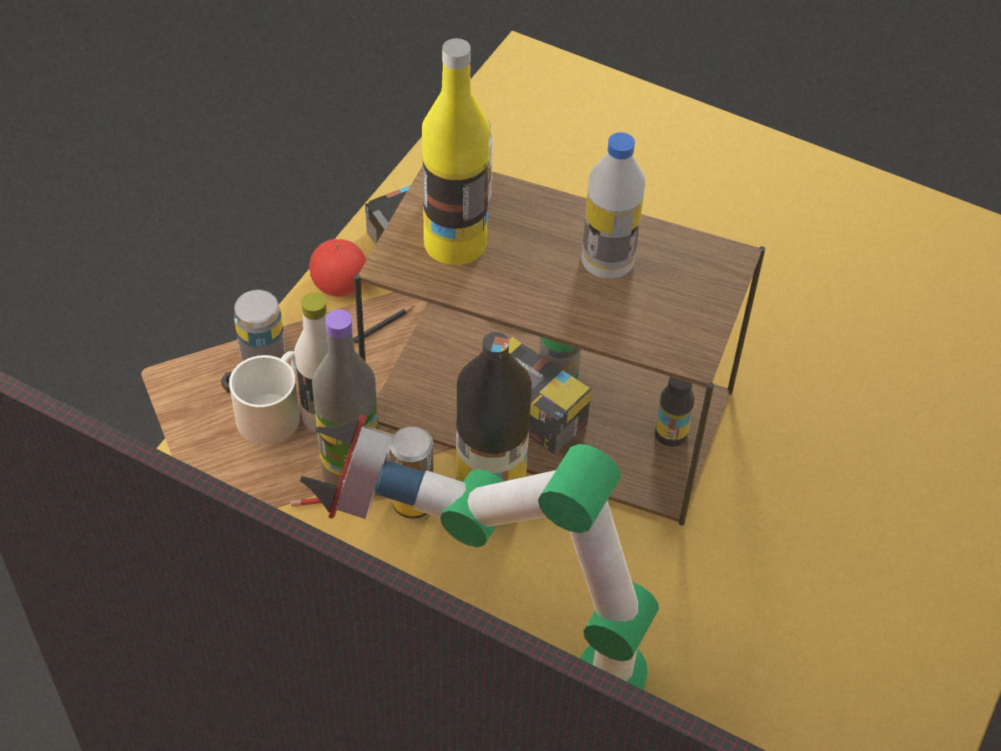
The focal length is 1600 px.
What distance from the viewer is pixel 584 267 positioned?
1.91 metres

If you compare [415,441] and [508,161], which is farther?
[508,161]

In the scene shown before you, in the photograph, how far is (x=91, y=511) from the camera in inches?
64.37

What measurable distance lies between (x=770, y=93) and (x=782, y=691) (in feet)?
6.54

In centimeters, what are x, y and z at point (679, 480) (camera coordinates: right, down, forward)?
(23.1, 13.5, 206.4)

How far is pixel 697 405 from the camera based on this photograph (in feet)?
7.02

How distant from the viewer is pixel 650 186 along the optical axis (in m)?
2.41

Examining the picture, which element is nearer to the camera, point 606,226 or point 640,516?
point 606,226

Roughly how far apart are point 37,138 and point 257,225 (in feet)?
1.81

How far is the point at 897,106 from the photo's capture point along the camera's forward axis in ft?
11.72

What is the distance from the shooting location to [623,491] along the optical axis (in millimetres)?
2051

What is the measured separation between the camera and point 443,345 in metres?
2.19

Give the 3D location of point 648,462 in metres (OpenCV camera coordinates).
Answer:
(0.193, 0.114, 2.080)

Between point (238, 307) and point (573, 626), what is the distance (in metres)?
0.61

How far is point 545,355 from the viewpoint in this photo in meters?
2.11

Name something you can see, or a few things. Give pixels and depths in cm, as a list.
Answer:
- bottle (341, 392): 189.2 cm

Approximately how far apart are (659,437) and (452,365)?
299mm

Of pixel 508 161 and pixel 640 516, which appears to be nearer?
pixel 640 516
